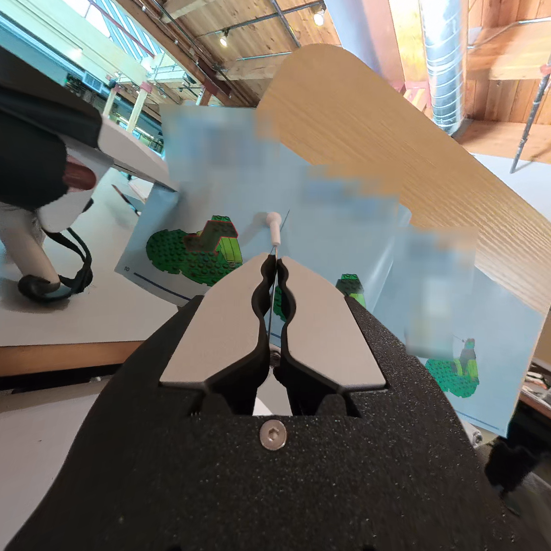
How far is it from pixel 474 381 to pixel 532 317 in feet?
0.314

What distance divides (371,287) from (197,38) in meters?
6.728

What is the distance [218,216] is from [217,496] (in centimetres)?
13.7

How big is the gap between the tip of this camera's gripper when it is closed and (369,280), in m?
0.071

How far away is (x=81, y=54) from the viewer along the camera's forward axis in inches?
178.82

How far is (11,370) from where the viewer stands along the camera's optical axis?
0.195 metres

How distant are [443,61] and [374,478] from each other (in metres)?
2.715

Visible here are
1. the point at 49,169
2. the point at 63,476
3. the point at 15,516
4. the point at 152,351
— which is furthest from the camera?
the point at 15,516

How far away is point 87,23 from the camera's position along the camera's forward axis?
4.478 metres

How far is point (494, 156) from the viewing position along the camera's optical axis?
295.2cm

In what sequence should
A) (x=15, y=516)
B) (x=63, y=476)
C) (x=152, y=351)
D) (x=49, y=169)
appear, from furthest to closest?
(x=15, y=516), (x=49, y=169), (x=152, y=351), (x=63, y=476)

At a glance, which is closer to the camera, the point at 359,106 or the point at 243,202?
the point at 243,202

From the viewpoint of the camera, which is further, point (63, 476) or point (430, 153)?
point (430, 153)

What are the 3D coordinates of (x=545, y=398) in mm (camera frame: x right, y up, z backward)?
(1320, -602, -1130)

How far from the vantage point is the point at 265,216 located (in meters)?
0.155

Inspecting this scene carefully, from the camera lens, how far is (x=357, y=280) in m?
0.162

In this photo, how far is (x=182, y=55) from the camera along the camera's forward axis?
468.6 centimetres

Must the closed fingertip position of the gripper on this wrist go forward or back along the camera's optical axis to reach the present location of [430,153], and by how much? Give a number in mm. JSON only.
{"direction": "forward", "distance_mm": 49}

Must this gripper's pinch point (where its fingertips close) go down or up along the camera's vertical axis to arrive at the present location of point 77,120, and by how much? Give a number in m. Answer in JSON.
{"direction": "up", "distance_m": 0.054}

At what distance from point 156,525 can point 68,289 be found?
321 millimetres

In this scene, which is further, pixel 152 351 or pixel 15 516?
pixel 15 516

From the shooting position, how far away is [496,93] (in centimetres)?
263.2

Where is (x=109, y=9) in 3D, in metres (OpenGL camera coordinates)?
(-3.326, 5.321, -4.631)

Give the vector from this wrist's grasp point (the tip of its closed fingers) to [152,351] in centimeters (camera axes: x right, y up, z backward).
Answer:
(-3.8, -3.4, 7.2)

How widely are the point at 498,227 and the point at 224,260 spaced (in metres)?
0.249

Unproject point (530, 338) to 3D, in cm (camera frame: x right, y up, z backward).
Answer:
(25.0, -6.2, -22.7)

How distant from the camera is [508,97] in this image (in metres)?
2.600
